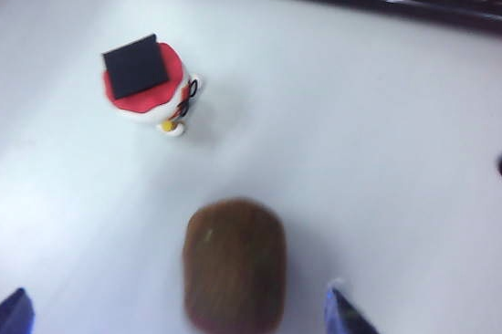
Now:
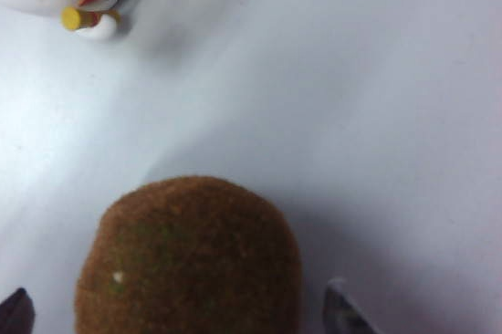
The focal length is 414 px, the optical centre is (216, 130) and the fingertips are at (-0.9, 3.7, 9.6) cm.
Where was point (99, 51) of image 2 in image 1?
[170, 143]
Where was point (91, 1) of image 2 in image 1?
[174, 117]
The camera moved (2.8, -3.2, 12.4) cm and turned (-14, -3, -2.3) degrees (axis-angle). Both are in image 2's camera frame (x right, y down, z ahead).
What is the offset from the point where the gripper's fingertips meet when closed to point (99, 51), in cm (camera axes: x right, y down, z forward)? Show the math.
Same point in image 1: (170, 143)
Lens distortion: small
Corrected for the turn = (170, 143) rotated by (14, 3, 2.3) degrees = (193, 39)
Parallax in x = 193 - 99 = 94 px
Pixels from centre = 193 - 216 = -23 px
Depth = (focal length * move right - pixels from centre * move ahead) / parallax = (414 * 2.8 - (-23) * 12.4) / 94 = (1159.2 - (-285.2)) / 94 = 1444.4 / 94 = 15.4 cm
Right of the camera = (x - centre x) * depth / focal length = (99 - 216) * 15.4 / 414 = -4.4 cm
Down from the camera = (y - centre y) * depth / focal length = (51 - 130) * 15.4 / 414 = -2.9 cm
Offset = (right, down, depth) - fingertips = (-4.4, -2.9, 15.4) - (-0.9, 3.7, 9.6) = (-3.5, -6.6, 5.8) cm
Between the fingers? no
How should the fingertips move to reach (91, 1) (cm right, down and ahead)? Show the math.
Same point in image 1: (174, 117)
Lens distortion: small
Corrected for the turn = (174, 117) rotated by (14, 3, 2.3) degrees = (197, 12)
Parallax in x = 197 - 91 = 106 px
Pixels from centre = 197 - 216 = -19 px
Depth = (focal length * move right - pixels from centre * move ahead) / parallax = (414 * 2.8 - (-19) * 12.4) / 106 = (1159.2 - (-235.6)) / 106 = 1394.8 / 106 = 13.2 cm
Right of the camera = (x - centre x) * depth / focal length = (91 - 216) * 13.2 / 414 = -4.0 cm
Down from the camera = (y - centre y) * depth / focal length = (1 - 130) * 13.2 / 414 = -4.1 cm
Offset = (right, down, depth) - fingertips = (-4.0, -4.1, 13.2) - (-0.9, 3.7, 9.6) = (-3.1, -7.8, 3.6) cm
Between the fingers? no
